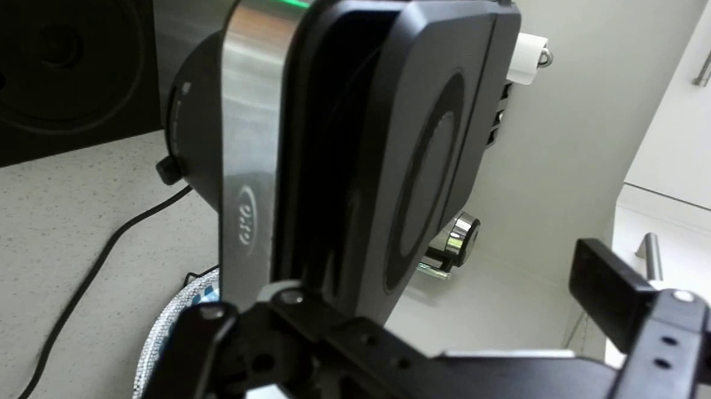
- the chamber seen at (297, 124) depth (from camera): 142 millimeters.
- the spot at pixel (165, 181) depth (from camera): 236 millimeters.
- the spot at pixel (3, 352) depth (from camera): 425 millimeters.
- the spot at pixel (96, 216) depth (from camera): 459 millimeters.
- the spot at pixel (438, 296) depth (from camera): 1054 millimeters.
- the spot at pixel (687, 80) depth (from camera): 690 millimeters.
